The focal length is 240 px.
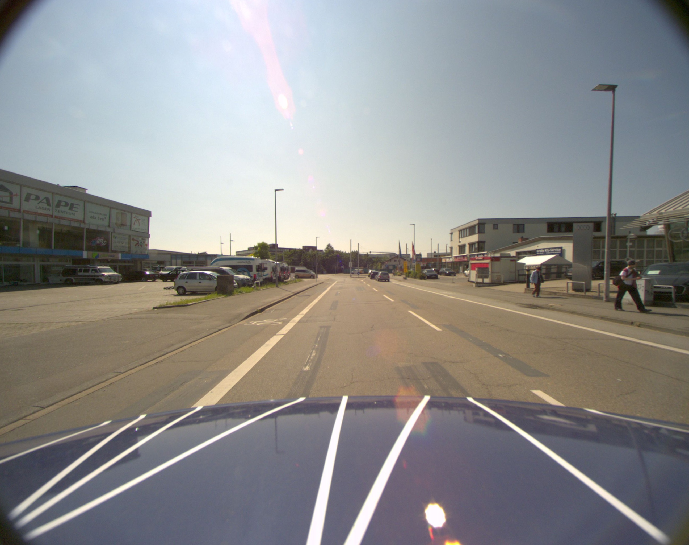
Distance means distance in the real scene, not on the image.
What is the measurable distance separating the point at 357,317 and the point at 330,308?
8.93ft

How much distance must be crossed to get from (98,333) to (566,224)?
6328 centimetres

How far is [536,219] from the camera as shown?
4574 cm

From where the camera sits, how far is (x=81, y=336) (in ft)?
20.9

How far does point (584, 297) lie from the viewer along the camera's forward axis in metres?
11.7

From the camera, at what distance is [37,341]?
6.10m

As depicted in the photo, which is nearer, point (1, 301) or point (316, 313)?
point (316, 313)

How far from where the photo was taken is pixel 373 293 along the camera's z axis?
1772cm

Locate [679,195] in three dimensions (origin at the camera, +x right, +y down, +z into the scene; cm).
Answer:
(2216, -527, 1605)

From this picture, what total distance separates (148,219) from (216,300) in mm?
36664

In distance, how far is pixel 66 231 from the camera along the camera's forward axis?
105ft

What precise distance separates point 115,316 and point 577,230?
73.9ft

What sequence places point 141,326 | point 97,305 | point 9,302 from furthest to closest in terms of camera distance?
point 9,302, point 97,305, point 141,326

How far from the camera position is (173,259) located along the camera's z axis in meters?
41.7

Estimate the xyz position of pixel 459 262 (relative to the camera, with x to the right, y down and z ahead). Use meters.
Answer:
(26.07, -2.94, 55.35)

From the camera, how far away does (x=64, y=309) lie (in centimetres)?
1214

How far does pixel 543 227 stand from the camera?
1799 inches

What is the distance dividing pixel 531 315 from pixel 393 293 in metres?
8.80

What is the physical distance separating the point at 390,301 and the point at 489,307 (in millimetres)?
4560

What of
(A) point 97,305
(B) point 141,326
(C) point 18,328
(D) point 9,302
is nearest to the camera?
(B) point 141,326

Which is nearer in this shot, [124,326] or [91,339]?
[91,339]

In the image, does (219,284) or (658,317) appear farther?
(219,284)

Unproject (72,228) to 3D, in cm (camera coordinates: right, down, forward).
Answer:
(-3348, -566, 2968)
